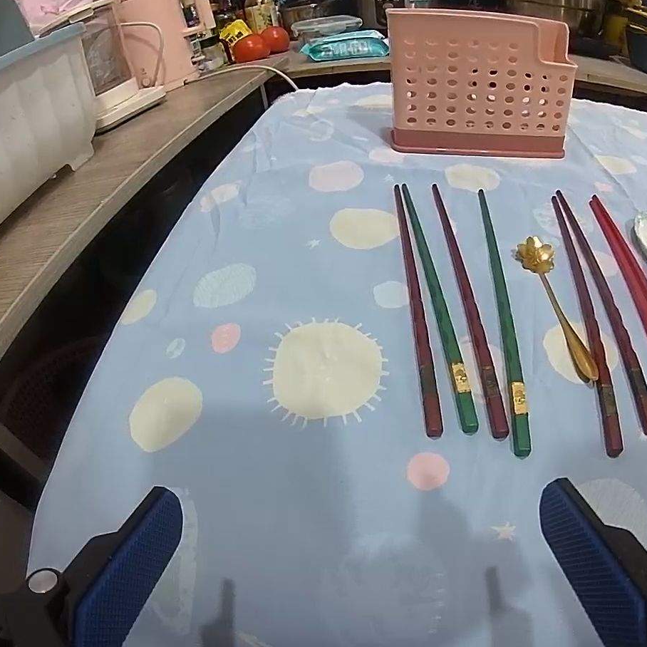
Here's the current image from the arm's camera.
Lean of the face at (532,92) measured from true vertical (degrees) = 0
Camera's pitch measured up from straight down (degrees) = 45
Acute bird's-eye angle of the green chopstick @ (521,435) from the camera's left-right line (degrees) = 81
